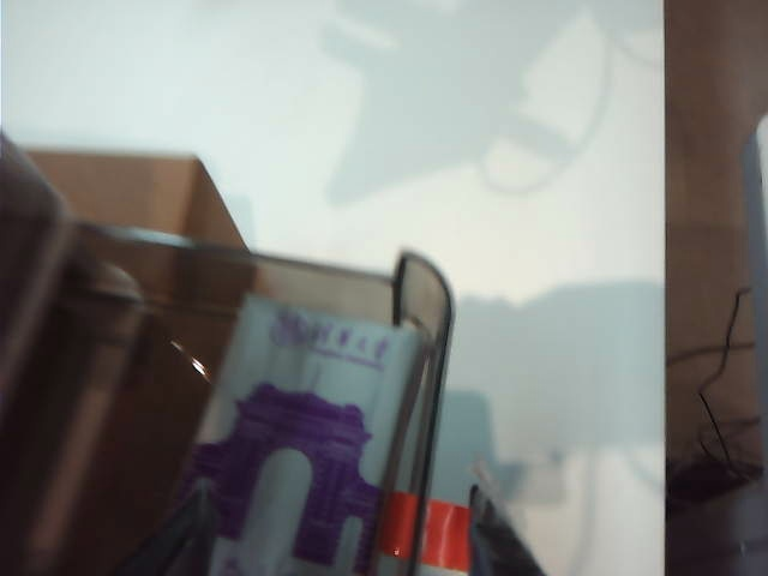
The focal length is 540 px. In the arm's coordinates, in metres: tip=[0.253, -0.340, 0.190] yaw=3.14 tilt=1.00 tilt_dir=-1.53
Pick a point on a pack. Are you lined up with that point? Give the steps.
Pack: pixel (301, 456)
Spot straight below the gripper: (364, 527)
Error right in the picture ≈ -0.016 m
Error up in the picture ≈ 0.015 m
Picture right, in the arm's axes = (cos(yaw), sin(yaw)) = (cos(3.14), sin(3.14)) = (-1.000, 0.002)
Picture up, in the arm's axes = (-sin(yaw), cos(yaw)) = (-0.002, -1.000)
Move = error right × picture right + error up × picture up = -0.016 × (-1.000, 0.002) + 0.015 × (-0.002, -1.000) = (0.016, -0.015) m
New position = tip + move = (0.253, -0.340) + (0.016, -0.015) = (0.269, -0.355) m
Distance to move = √(0.016² + (-0.015)²) = 0.022 m
Lined up (within 0.02 m)? 0.022 ≥ 0.02, so no
